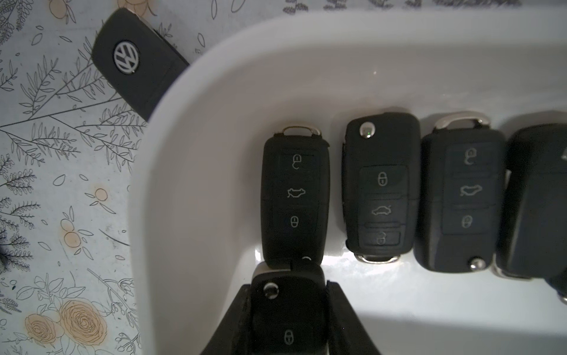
1. distance from camera to the VW key seen at [135, 65]?
about 0.092 m
2. which one closer to camera, the spot at [249, 269] or the spot at [320, 309]?
the spot at [320, 309]
3. Find the depth of the spot at [412, 252].
about 0.111 m
4. Give me the range from the camera to the black car key seen at [288, 317].
about 0.076 m
5. Find which of the spot at [432, 142] and the spot at [66, 59] lies farther from the camera.
the spot at [66, 59]
6. Is it more than 0.08 m from the camera to the spot at [70, 255]?
yes
7. distance from camera to the spot at [349, 182]?
about 0.091 m
